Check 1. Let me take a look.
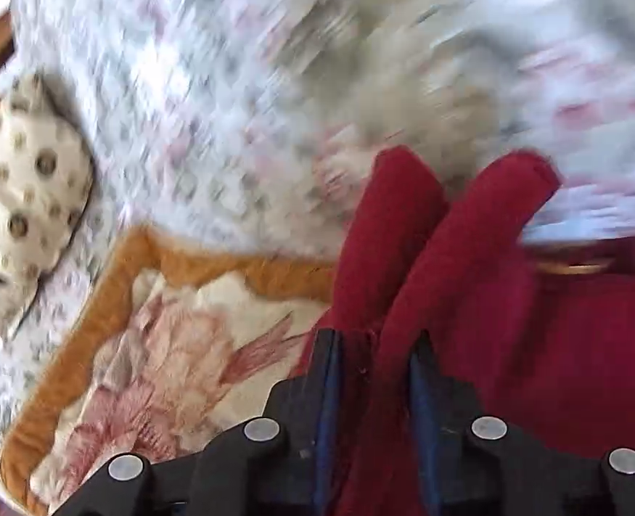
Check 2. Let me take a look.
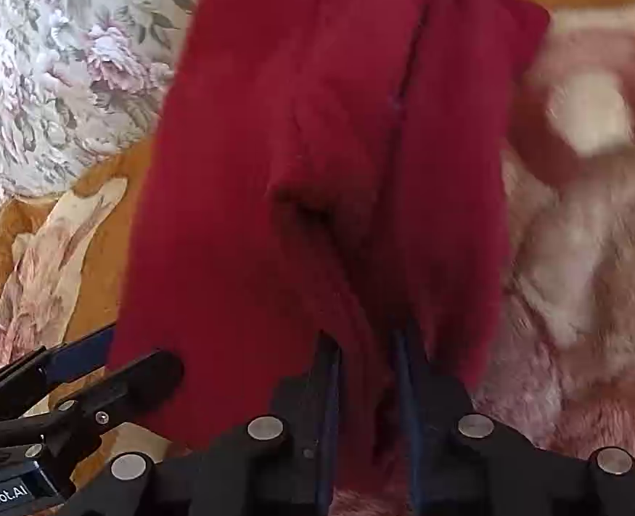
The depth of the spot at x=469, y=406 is 8.4 centimetres.
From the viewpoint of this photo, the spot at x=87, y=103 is 40.8 centimetres away.
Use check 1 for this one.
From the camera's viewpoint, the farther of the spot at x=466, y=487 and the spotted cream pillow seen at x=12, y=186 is the spotted cream pillow seen at x=12, y=186.
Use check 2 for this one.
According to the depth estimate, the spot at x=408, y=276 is 11.4 centimetres from the camera.
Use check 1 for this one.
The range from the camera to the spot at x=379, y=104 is 24.7 centimetres.
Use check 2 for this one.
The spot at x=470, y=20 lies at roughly 13.7 centimetres from the camera.
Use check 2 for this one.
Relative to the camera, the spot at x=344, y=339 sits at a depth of 10.9 centimetres.
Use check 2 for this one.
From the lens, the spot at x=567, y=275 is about 12.4 centimetres away.
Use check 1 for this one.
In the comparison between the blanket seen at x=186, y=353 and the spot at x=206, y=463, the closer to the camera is the spot at x=206, y=463.
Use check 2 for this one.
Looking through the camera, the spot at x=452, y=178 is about 11.7 centimetres away.
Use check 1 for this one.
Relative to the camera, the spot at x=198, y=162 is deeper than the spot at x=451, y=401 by 34.1 centimetres.
